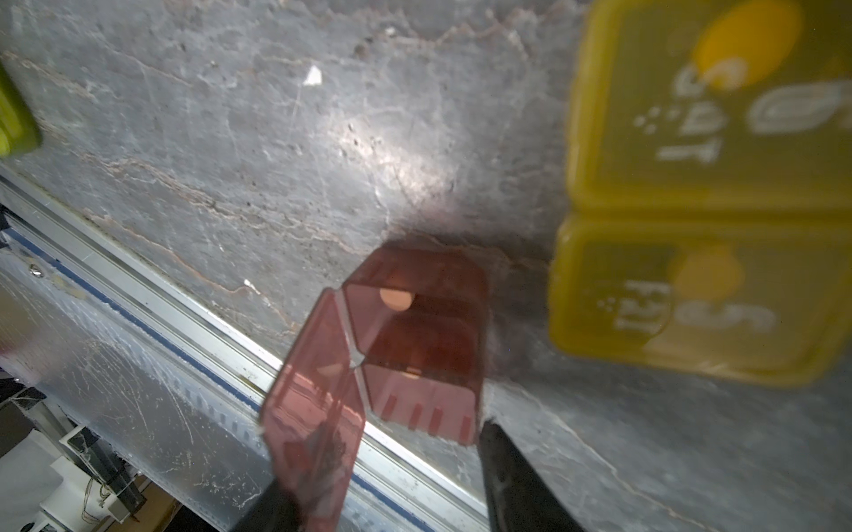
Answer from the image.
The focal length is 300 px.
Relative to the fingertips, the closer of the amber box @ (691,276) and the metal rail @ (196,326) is the amber box.
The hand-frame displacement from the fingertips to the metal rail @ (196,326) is 5.0 inches to the left, 0.8 inches down and 3.1 inches forward.
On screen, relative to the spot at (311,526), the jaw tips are higher.
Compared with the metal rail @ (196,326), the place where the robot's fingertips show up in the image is lower.
